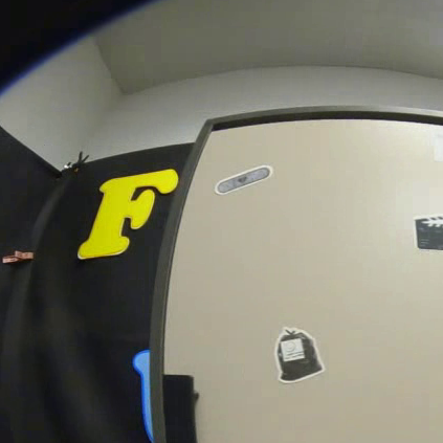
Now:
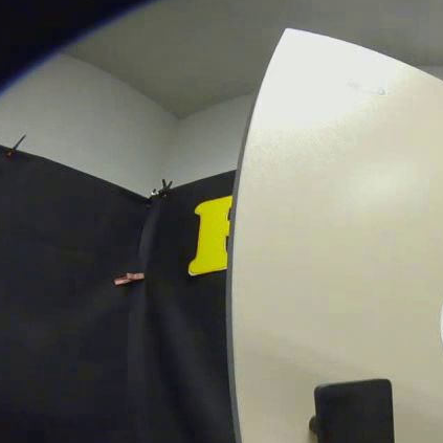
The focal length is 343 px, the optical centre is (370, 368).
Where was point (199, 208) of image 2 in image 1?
[105, 186]
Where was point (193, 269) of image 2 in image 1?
[83, 252]
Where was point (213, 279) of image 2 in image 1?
[104, 265]
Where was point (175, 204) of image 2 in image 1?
[83, 180]
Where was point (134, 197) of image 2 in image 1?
[48, 169]
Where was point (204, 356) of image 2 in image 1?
[77, 346]
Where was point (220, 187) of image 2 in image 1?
[133, 166]
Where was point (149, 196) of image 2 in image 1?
[61, 169]
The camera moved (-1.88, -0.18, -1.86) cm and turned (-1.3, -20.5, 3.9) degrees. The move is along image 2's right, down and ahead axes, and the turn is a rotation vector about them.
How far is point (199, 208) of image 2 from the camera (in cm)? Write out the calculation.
Match in image 1: (105, 186)
Lens distortion: too large to triangulate
Depth ~ 88.3 cm
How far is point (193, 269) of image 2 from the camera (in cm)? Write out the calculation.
Match in image 1: (83, 252)
Lens distortion: too large to triangulate
Depth ~ 89.1 cm
